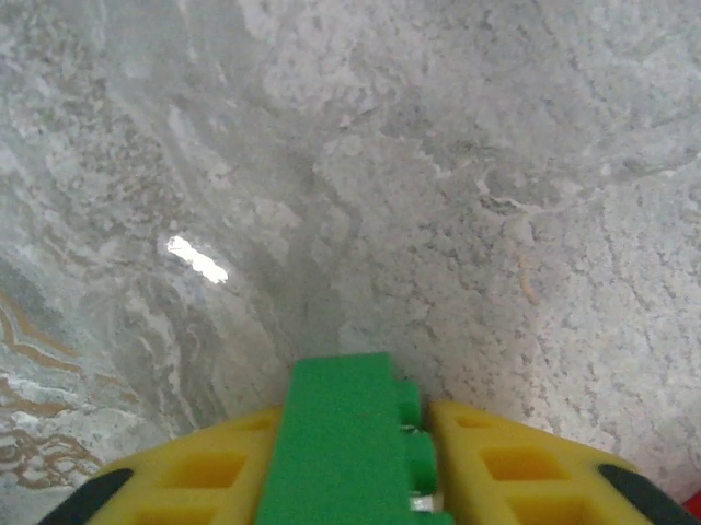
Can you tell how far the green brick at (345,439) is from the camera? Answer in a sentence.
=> The estimated depth of the green brick at (345,439) from the camera is 6.6 cm.
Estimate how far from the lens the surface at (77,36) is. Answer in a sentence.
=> The surface at (77,36) is at a depth of 7.3 cm.
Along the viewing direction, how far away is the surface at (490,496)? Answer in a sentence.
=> Looking through the camera, the surface at (490,496) is about 5.6 cm away.
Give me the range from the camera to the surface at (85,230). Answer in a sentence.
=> By my estimate, the surface at (85,230) is 8.2 cm from the camera.
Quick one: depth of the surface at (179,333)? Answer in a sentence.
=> Measured from the camera, the surface at (179,333) is 8.7 cm away.
